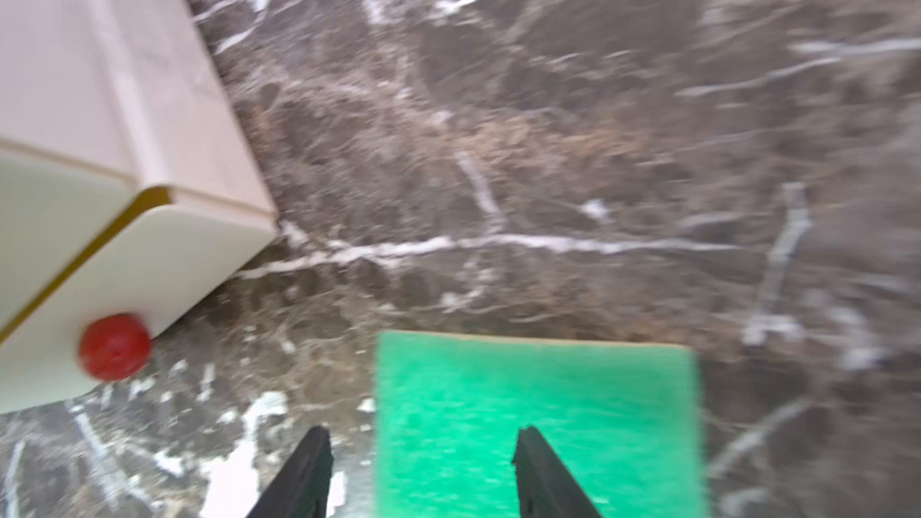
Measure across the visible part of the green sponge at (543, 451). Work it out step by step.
Real size ≈ 12.7 cm
Edges: (377, 443), (700, 459)
Size in the image = √((700 − 377)² + (459 − 443)²) = 323 px
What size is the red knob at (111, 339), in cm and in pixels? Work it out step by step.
Real size ≈ 3.0 cm
Edges: (104, 318), (124, 378)
Size in the image = √((124 − 104)² + (378 − 318)²) = 63 px
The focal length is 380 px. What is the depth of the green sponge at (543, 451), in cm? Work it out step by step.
Depth = focal length × real size ÷ size in the image = 380 × 12.7 ÷ 323 = 14.9 cm
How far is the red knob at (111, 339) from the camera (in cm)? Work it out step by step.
Depth = focal length × real size ÷ size in the image = 380 × 3.0 ÷ 63 = 18.1 cm
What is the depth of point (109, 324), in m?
0.188
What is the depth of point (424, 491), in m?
0.167
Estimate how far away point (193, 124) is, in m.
0.187
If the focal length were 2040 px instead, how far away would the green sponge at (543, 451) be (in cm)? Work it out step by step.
Depth = focal length × real size ÷ size in the image = 2040 × 12.7 ÷ 323 = 80.2 cm
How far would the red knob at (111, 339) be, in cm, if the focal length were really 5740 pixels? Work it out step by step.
Depth = focal length × real size ÷ size in the image = 5740 × 3.0 ÷ 63 = 273.3 cm
